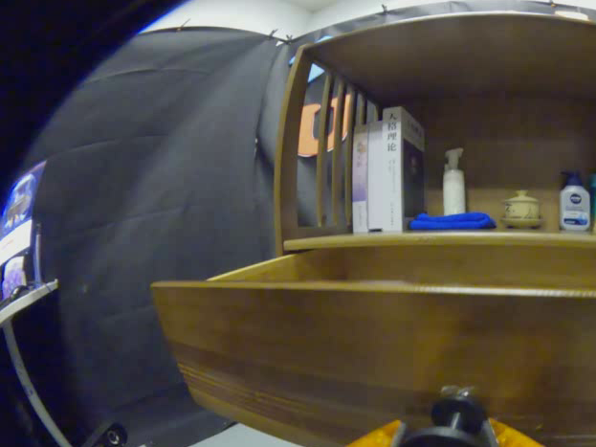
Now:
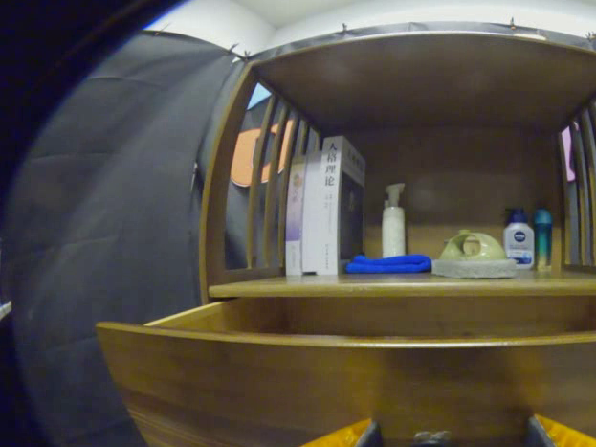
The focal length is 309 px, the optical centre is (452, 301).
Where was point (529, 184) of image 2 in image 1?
[583, 151]
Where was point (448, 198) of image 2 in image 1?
[507, 163]
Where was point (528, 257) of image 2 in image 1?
[584, 219]
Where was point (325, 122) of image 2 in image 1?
[382, 95]
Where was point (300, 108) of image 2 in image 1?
[356, 83]
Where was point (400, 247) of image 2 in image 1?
[461, 206]
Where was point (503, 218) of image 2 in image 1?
[559, 182]
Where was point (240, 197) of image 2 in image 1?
[304, 166]
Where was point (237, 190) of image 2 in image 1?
[301, 160]
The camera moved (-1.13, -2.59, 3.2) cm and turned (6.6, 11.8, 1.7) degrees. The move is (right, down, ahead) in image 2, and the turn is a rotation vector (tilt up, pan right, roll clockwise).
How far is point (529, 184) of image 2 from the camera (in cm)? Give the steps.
Match in image 1: (583, 151)
Lens distortion: too large to triangulate
Estimated depth ≈ 61.2 cm
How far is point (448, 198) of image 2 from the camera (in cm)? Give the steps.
Match in image 1: (507, 163)
Lens distortion: too large to triangulate
Estimated depth ≈ 61.3 cm
